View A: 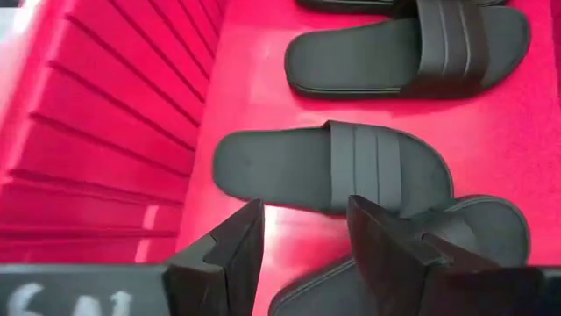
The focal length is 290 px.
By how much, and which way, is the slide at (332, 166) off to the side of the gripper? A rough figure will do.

Right 33mm.

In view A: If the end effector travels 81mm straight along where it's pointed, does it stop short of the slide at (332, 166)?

Yes.

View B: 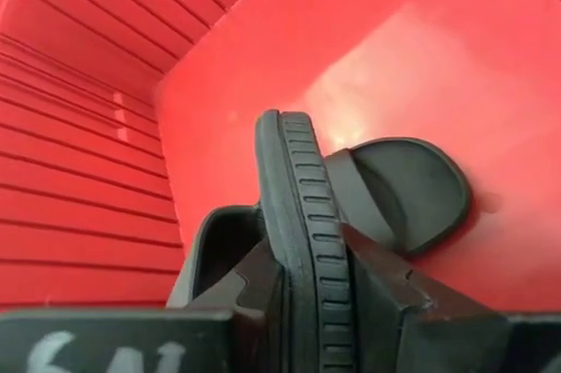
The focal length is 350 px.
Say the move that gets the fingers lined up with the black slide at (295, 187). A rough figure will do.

Left 7mm; up 21mm.

